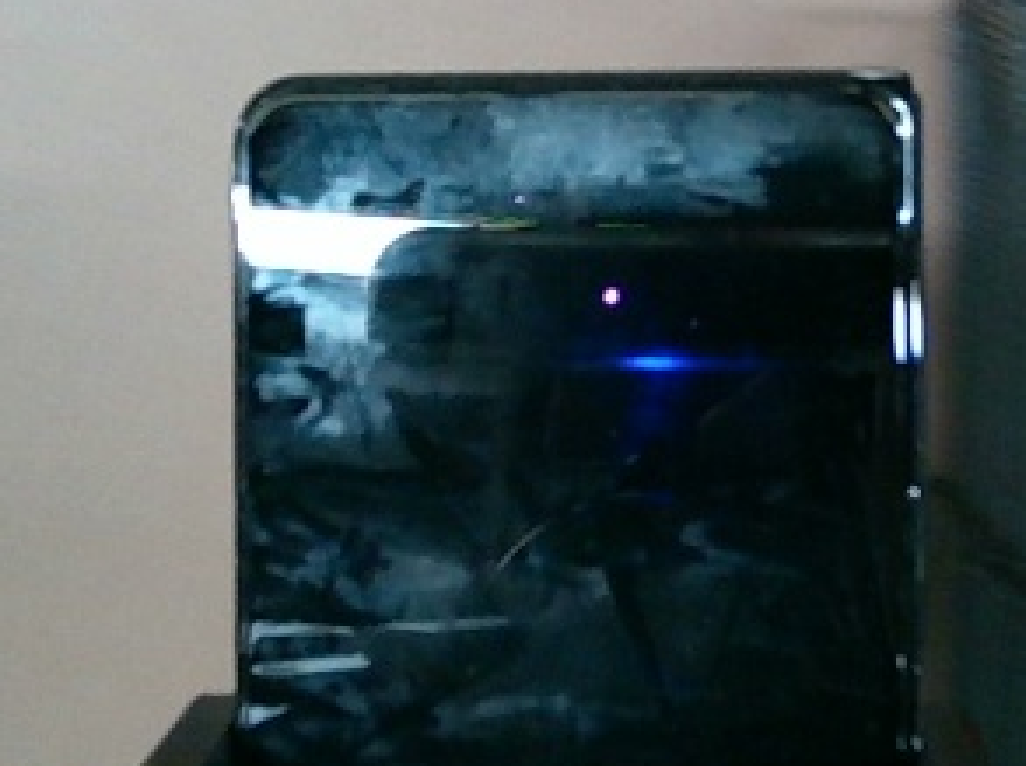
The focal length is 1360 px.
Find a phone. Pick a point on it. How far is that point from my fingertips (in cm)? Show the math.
Where the fingertips would meet: at (592, 757), depth: about 16.4 cm
Phone: at (583, 330), depth: about 13.6 cm
Ahead = object depth - fingertip depth = 13.6 - 16.4 = -2.8 cm
Right of the fingertips: about 0.1 cm
Down from the fingertips: about -5.3 cm
Total distance = sqrt(ahead^2 + right^2 + down^2) = sqrt((-2.8)^2 + 0.1^2 + (-5.3)^2) = 6.0 cm
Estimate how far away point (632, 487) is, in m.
0.135
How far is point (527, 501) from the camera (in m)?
0.136
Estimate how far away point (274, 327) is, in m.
0.137
